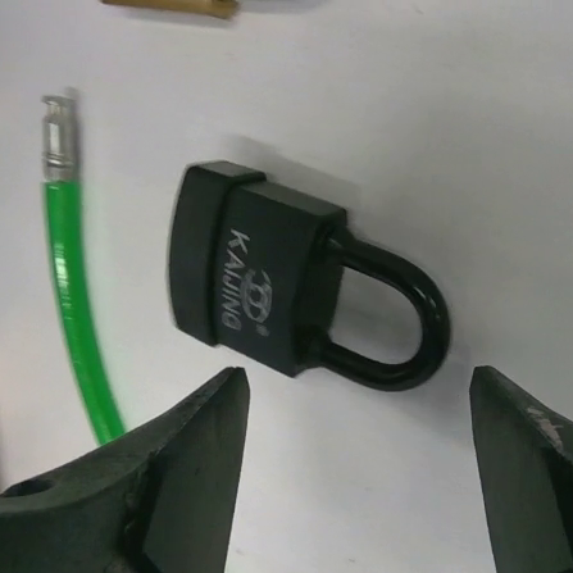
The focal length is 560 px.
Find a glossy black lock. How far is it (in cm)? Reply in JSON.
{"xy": [265, 246], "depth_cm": 15.3}
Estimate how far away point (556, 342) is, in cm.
14.2
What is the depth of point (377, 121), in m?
0.153
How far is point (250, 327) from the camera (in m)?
0.164
